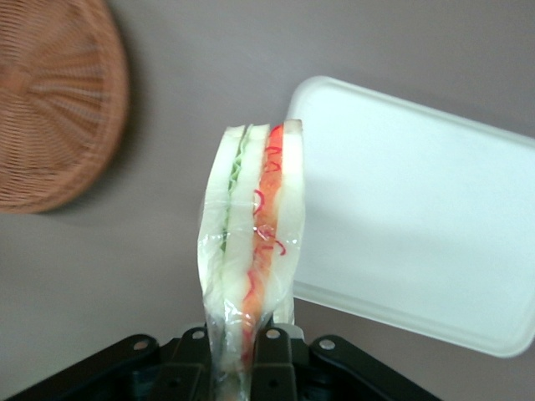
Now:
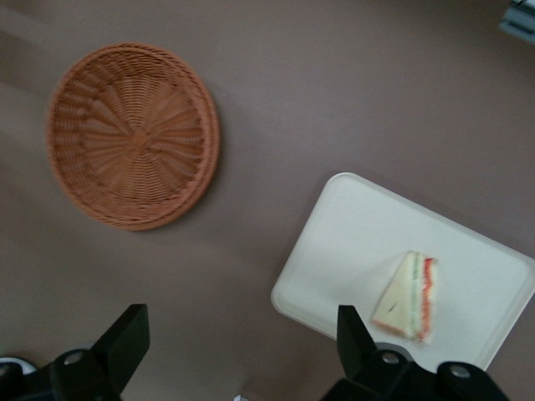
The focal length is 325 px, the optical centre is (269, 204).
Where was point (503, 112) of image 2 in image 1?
out of view
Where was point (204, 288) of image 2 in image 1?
[156, 273]
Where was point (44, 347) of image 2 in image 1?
out of view
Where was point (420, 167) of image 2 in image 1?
[423, 51]
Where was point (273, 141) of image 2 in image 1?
[208, 51]
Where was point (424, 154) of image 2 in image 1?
[428, 31]
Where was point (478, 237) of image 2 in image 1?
[518, 140]
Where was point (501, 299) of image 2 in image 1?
out of view
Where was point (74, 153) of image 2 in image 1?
out of view
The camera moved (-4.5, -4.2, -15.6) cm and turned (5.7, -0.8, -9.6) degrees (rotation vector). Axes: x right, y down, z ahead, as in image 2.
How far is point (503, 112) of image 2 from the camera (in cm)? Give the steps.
In image 1: out of view, so can't triangulate
Estimated depth ≈ 50.7 cm
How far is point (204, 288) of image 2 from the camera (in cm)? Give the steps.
In image 1: (156, 273)
Lens distortion: small
Without the rotation = (156, 273) rotated by (-5.7, 0.8, 9.6) degrees = (146, 287)
Disparity in x = 146 - 204 = -58 px
Pixels from centre = 146 - 269 = -123 px
Depth = (focal length * move right - pixels from centre * move ahead) / disparity = (325 * (-4.5) - (-123) * (-15.6)) / (-58) = (-1462.5 - 1918.8) / (-58) = -3381.3 / (-58) = 58.3 cm
